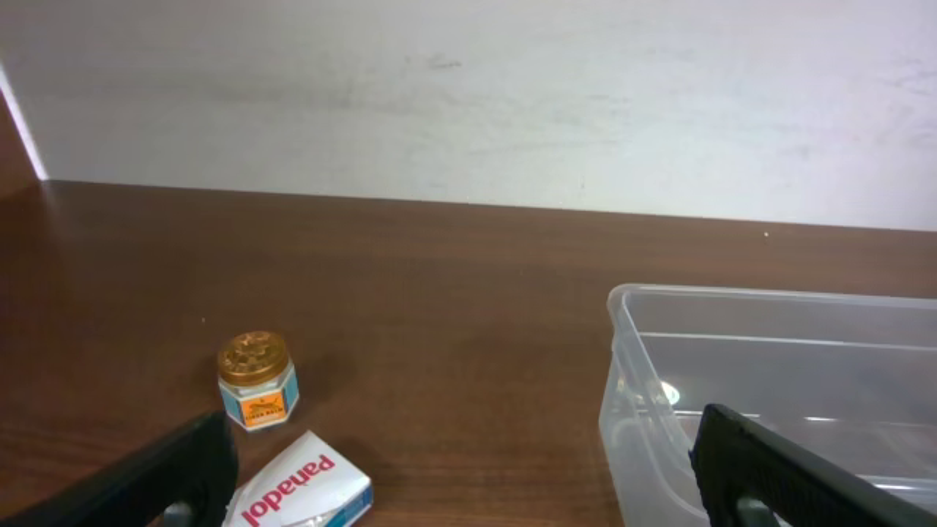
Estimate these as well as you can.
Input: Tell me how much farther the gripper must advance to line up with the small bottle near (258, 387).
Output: Counting only the direction the gripper points, the small bottle near (258, 387) is ahead of the jaw tips by 142 millimeters.
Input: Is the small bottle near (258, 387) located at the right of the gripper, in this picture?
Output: no
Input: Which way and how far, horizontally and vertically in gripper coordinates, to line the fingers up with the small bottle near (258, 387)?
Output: In the end effector's frame, pointing the fingers straight at the small bottle near (258, 387) calls for a shift of 121 millimeters to the left and 111 millimeters down.
